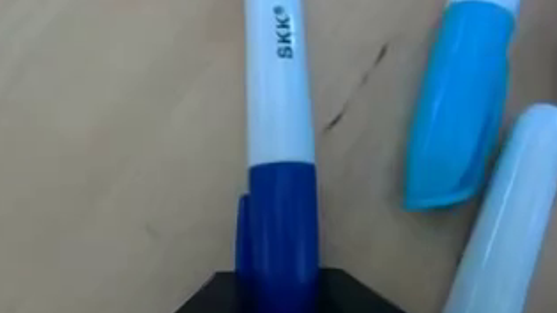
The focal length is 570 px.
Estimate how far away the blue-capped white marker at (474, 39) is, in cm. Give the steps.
Physical span ~ 1.2 cm
Endpoints: (438, 32), (506, 46)
Span in pixels = sqrt((506 - 438)**2 + (46 - 32)**2) = 69 px
Distance = focal length * physical span / span in pixels = 570 * 1.2 / 69 = 9.9 cm
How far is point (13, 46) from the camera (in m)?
0.111
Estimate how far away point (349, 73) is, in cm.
10.4
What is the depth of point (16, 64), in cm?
11.0
